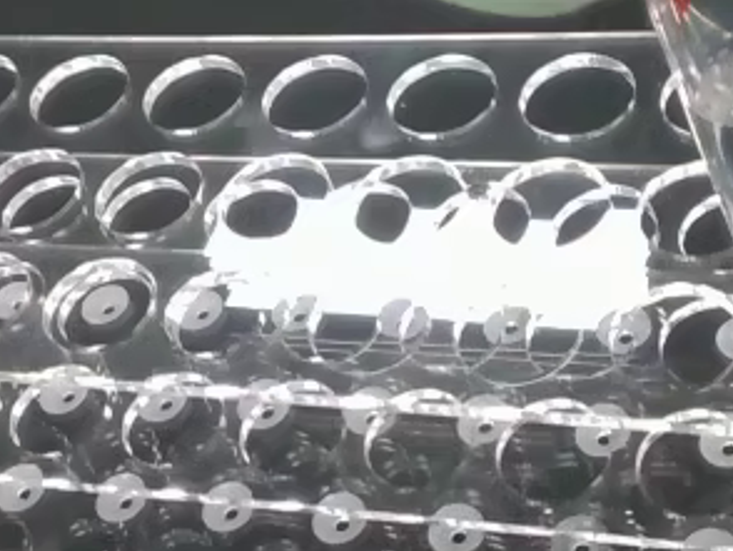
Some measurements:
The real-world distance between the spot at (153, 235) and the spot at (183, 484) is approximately 2.0 inches.
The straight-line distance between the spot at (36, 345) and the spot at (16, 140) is 1.5 inches.
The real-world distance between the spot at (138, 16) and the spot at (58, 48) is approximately 4.6 inches.
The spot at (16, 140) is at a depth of 11.3 inches.
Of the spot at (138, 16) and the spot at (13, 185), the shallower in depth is the spot at (13, 185).
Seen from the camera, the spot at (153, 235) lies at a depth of 11.3 inches.
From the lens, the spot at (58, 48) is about 11.7 inches away.
